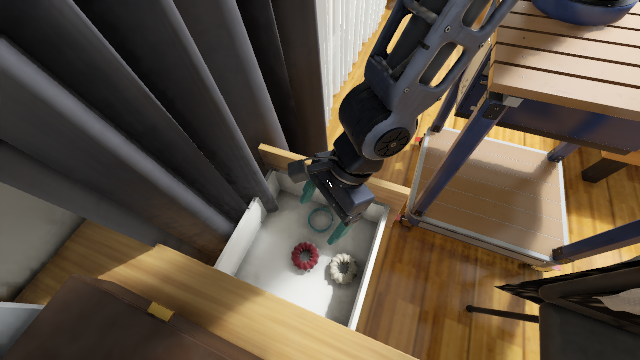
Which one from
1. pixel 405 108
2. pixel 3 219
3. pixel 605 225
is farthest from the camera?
pixel 605 225

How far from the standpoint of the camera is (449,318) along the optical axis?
3.360 feet

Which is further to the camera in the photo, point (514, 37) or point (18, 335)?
point (514, 37)

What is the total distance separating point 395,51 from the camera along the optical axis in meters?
0.26

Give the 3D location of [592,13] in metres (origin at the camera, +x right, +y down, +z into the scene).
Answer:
(0.598, -0.365, 0.555)

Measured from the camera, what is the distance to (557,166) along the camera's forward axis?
3.843ft

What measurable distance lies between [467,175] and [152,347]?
1.25 meters

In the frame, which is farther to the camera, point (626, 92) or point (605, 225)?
point (605, 225)

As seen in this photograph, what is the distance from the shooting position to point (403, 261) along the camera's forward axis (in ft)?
3.75

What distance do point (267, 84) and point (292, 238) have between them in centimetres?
40.3

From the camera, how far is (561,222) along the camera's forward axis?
1.04m

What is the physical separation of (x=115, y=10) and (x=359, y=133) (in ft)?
0.93

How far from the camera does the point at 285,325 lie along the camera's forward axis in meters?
0.40

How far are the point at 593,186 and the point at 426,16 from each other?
1684 mm

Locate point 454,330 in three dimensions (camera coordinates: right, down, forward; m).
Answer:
(0.533, 0.596, 1.003)

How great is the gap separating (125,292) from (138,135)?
0.25 meters

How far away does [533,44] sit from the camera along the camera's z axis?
553 millimetres

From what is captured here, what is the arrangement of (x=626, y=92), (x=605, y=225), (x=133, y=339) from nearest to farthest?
(x=133, y=339)
(x=626, y=92)
(x=605, y=225)

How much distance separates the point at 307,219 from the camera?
0.69m

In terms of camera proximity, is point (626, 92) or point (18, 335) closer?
point (18, 335)

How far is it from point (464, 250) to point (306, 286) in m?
0.89

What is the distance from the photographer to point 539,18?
602 mm

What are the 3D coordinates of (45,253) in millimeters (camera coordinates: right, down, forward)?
(-506, 135, 466)
